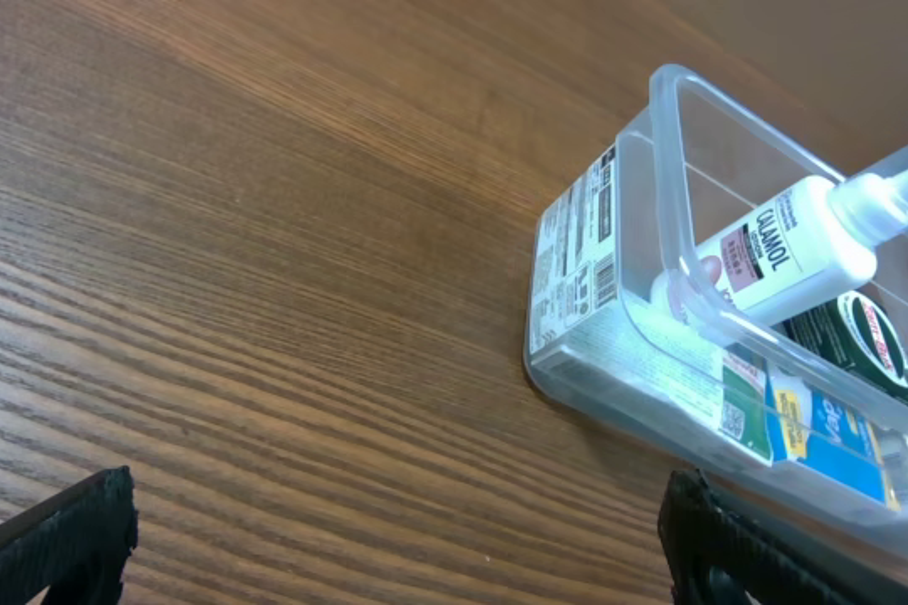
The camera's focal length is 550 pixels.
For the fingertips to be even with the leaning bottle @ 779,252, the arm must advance 15.3 cm.
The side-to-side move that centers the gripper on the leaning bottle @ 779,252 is 16.7 cm to the right.
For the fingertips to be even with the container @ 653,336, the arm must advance 12.1 cm.
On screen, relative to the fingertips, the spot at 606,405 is higher.
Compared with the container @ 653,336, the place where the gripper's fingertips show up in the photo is lower.
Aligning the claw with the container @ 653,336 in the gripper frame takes 10.2 cm to the right and 3.7 cm down.
